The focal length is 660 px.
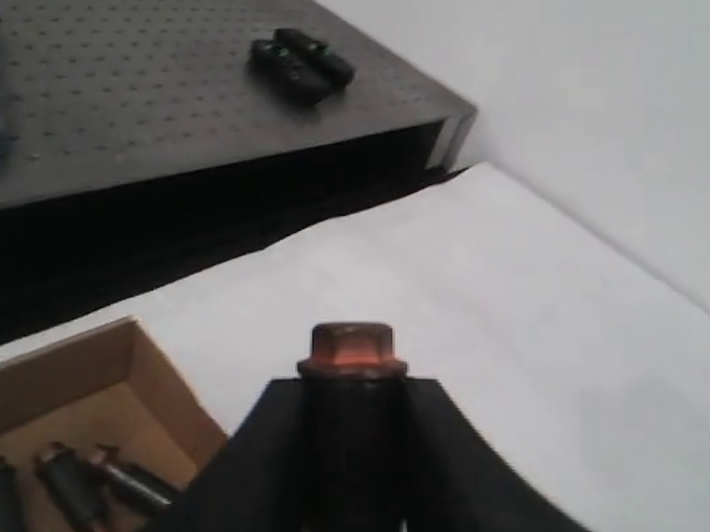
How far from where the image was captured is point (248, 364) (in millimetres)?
404

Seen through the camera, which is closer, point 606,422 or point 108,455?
point 108,455

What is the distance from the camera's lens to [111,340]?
0.336 metres

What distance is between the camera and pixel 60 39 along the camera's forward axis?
50.6 cm

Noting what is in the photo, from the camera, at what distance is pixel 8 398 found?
0.309 meters

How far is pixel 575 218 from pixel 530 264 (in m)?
0.154

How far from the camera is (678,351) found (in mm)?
567

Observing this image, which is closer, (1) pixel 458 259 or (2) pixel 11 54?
(2) pixel 11 54

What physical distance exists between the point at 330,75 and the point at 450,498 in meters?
0.555

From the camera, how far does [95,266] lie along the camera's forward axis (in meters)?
0.413

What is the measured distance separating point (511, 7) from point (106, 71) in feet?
1.361

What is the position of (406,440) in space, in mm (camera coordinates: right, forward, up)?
(8, 108, -28)

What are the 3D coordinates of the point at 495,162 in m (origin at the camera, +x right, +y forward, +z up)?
(0.160, 0.752, 0.119)

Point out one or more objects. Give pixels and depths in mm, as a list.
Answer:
- black sleeve (352, 472): 107 mm

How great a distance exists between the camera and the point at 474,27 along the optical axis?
0.710 metres

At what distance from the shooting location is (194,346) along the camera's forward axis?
1.314 ft

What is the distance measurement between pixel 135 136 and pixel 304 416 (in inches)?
14.89
